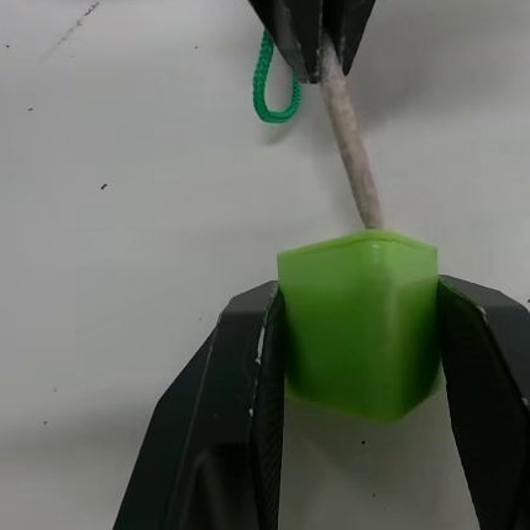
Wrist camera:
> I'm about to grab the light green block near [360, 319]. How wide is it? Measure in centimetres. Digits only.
2.7
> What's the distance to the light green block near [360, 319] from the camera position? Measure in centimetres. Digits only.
8.1
